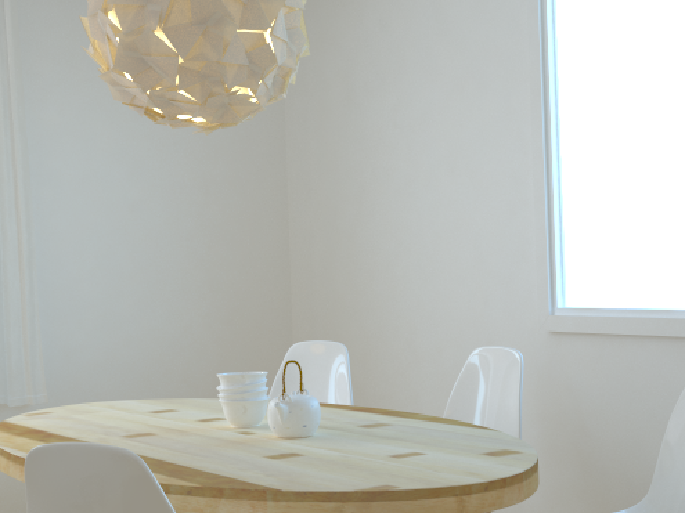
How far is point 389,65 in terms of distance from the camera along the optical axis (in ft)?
18.4

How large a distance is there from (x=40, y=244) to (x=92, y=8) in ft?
8.05

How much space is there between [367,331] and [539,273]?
1260mm

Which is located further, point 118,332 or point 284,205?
point 284,205

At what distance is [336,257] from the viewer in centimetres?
601

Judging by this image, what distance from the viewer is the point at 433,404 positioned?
5418mm

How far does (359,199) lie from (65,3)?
5.35 ft

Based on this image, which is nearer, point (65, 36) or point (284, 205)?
point (65, 36)

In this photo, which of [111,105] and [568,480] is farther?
[111,105]

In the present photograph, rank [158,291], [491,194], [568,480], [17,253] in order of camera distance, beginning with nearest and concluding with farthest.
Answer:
1. [568,480]
2. [491,194]
3. [17,253]
4. [158,291]

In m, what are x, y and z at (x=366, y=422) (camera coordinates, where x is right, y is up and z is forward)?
(0.07, -0.49, 3.62)

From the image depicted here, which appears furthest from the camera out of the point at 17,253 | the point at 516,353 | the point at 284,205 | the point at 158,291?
the point at 284,205

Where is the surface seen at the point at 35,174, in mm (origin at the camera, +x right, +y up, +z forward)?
(-1388, 370, 5600)

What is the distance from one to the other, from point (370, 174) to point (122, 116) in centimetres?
121

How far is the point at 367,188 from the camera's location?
5.78 meters

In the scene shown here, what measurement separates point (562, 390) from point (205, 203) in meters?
2.18

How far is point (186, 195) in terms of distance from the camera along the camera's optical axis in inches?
237

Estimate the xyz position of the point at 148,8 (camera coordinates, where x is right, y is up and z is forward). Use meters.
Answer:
(-0.50, 0.65, 3.22)

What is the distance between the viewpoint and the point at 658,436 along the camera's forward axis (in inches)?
172

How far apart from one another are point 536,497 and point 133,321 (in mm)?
2118

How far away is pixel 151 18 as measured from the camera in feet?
10.5

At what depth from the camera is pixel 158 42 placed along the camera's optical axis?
321 centimetres

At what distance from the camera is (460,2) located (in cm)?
519
